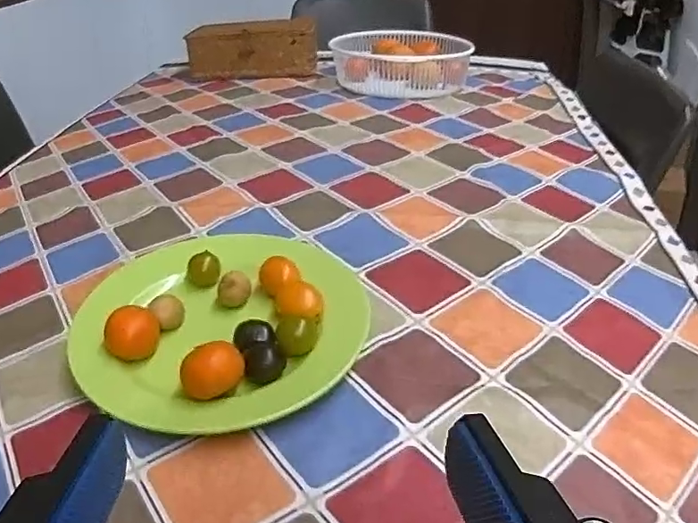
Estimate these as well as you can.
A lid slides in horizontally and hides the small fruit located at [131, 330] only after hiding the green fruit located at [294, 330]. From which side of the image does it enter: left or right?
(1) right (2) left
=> 1
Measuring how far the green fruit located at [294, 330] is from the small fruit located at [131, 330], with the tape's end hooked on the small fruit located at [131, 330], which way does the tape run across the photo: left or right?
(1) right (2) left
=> 1
